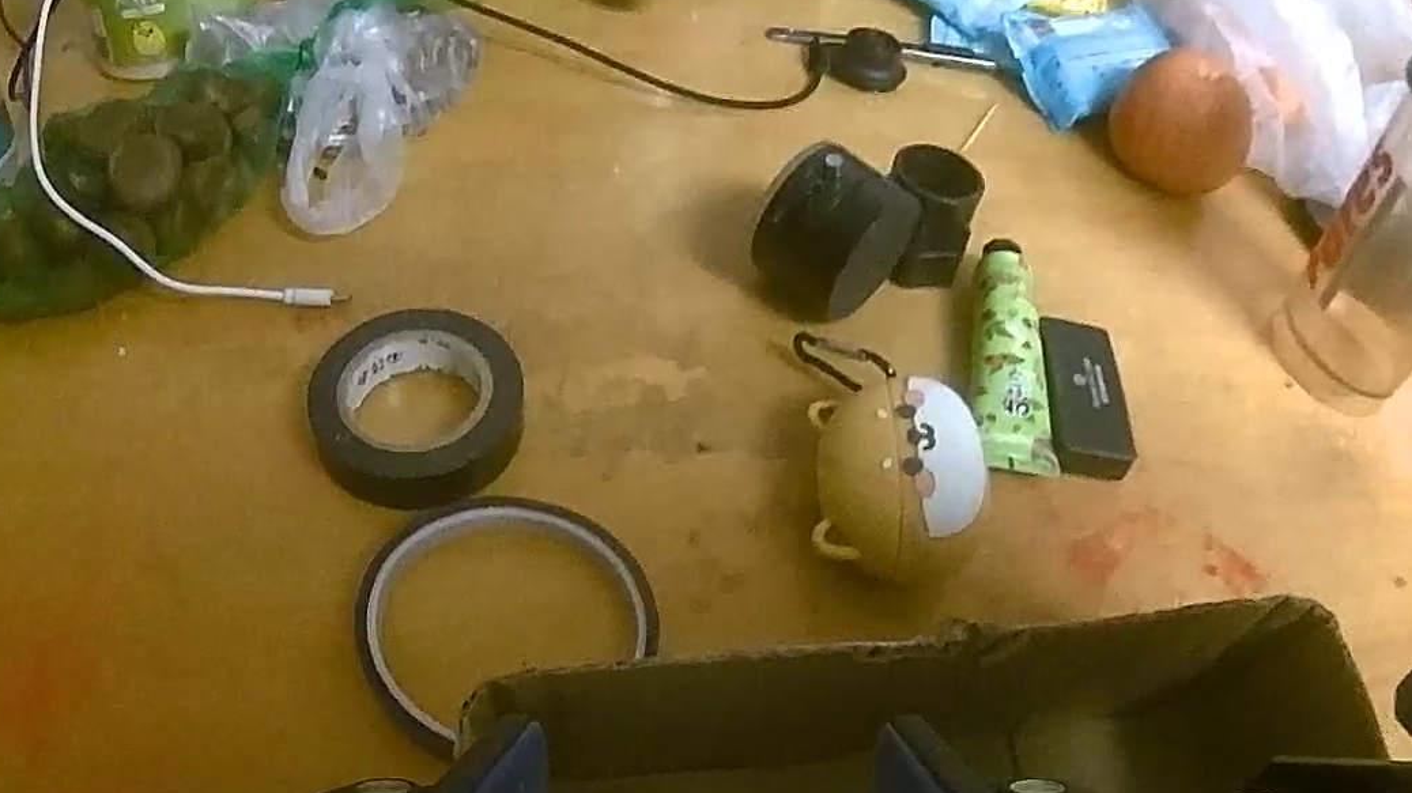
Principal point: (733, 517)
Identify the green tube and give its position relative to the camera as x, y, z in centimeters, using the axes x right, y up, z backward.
(9.7, 4.8, -33.2)
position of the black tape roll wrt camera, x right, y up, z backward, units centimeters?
(-9.6, 3.6, -30.2)
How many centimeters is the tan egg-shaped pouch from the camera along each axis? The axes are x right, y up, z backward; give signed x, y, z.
(4.9, 1.1, -27.5)
